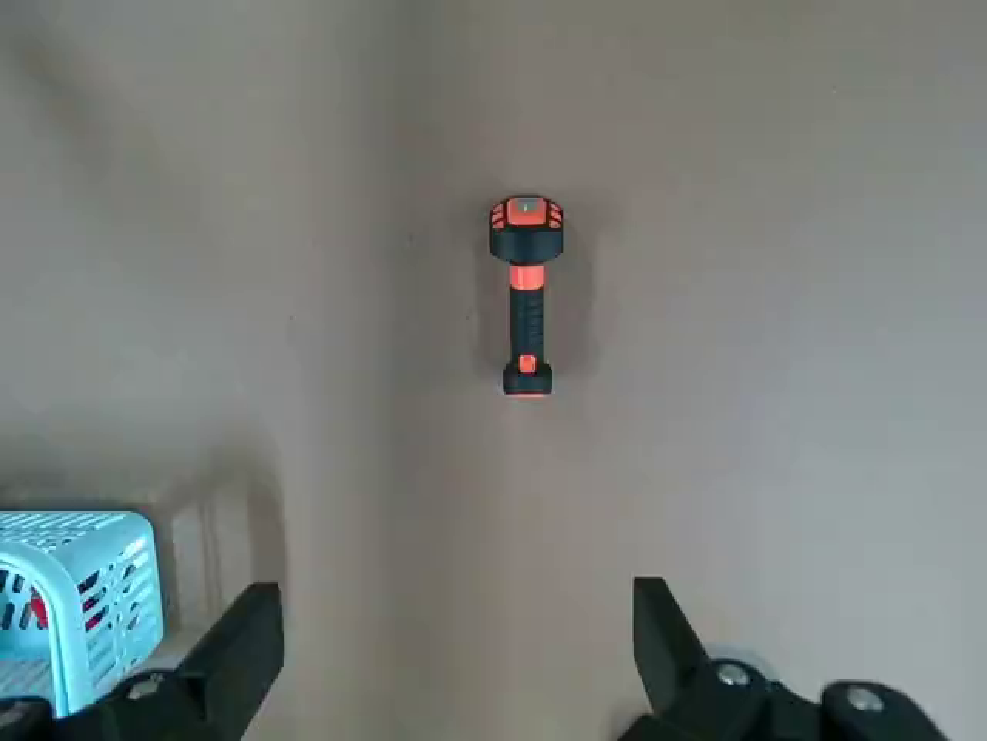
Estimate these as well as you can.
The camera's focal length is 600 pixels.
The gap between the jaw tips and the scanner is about 41.4 cm.
